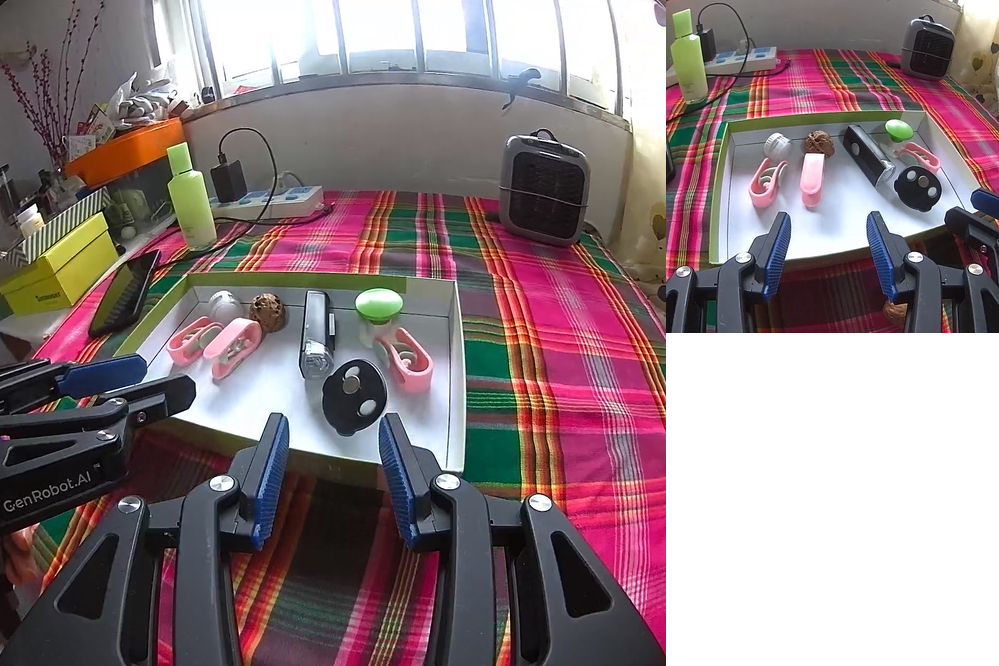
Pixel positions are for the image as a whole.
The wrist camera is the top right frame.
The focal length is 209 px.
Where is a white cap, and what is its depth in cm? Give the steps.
Position in the image: (777, 143)
Endpoints: (770, 159), (785, 136)
Apparent span = sqrt((785 - 770)^2 + (159 - 136)^2) = 27 px
Actual span ≈ 2.7 cm
Depth = focal length * actual span / apparent span = 209 * 2.7 / 27 = 20.9 cm
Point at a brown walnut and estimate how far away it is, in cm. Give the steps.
Position in the image: (818, 143)
Endpoints: (804, 140), (833, 146)
Apparent span = sqrt((833 - 804)^2 + (146 - 140)^2) = 30 px
Actual span ≈ 3.0 cm
Depth = focal length * actual span / apparent span = 209 * 3.0 / 30 = 20.9 cm
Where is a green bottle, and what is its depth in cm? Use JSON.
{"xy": [687, 58], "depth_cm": 22.7}
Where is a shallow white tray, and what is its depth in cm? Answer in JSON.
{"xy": [719, 190], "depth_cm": 15.5}
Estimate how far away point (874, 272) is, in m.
0.149
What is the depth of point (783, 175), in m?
0.193
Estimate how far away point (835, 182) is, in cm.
20.3
